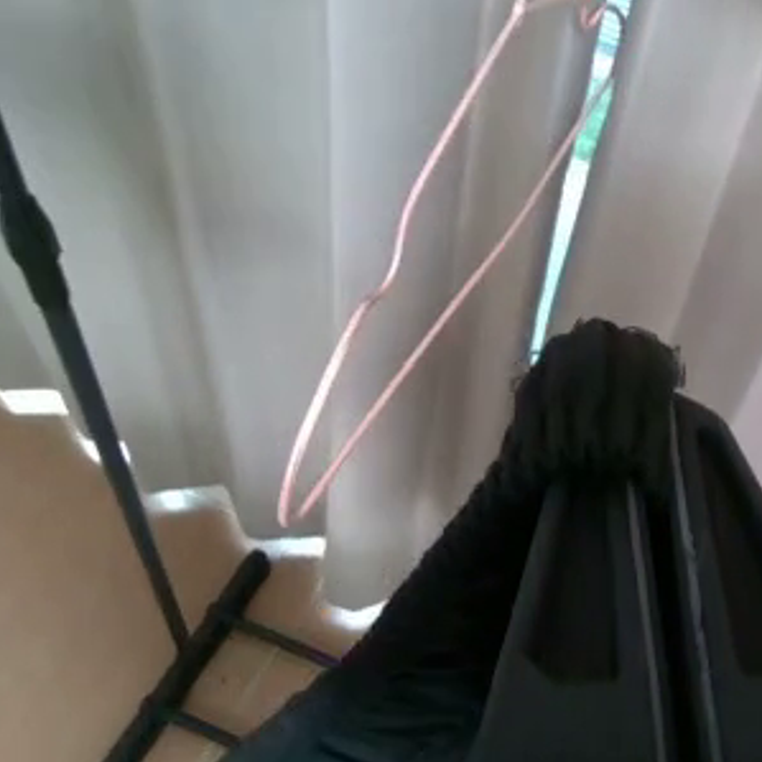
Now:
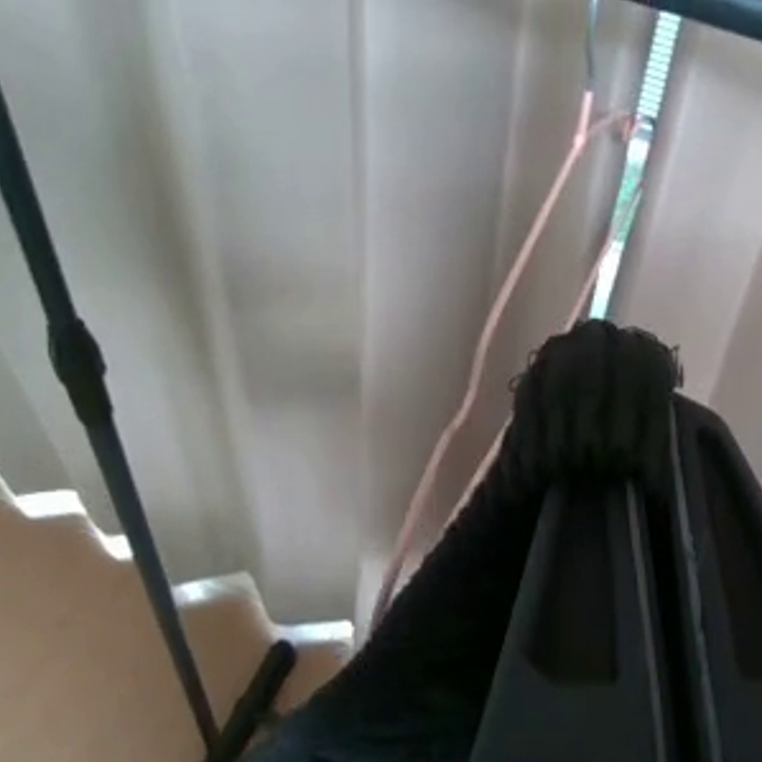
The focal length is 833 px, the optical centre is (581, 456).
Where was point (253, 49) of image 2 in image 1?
out of view
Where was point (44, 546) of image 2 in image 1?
[25, 444]
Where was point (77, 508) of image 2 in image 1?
[60, 408]
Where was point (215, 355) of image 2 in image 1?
[188, 252]
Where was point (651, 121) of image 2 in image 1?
[620, 10]
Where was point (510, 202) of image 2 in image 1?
[482, 100]
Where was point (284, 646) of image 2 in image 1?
[257, 557]
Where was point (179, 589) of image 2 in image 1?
[152, 497]
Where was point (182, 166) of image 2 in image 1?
[149, 47]
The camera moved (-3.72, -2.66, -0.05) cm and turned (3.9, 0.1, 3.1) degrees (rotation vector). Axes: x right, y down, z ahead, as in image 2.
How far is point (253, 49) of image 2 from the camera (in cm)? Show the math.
Match in image 1: out of view, so can't triangulate
Depth by eye ≈ 62.9 cm
